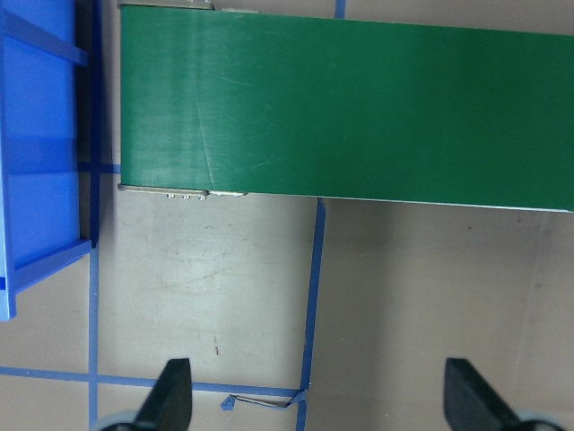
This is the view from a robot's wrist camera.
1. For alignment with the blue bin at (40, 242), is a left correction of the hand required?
Yes
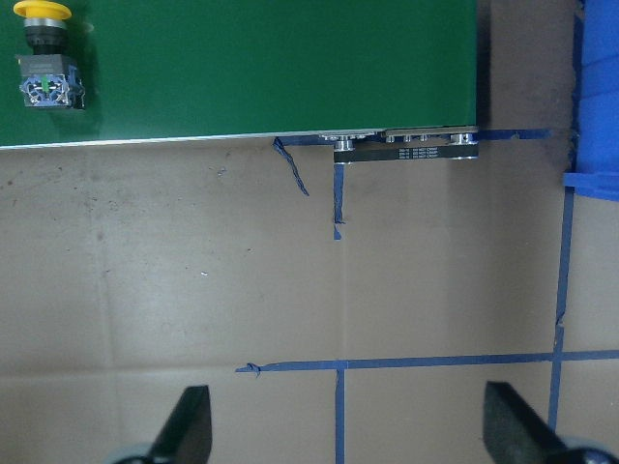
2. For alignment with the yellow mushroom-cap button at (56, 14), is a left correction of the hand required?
Yes
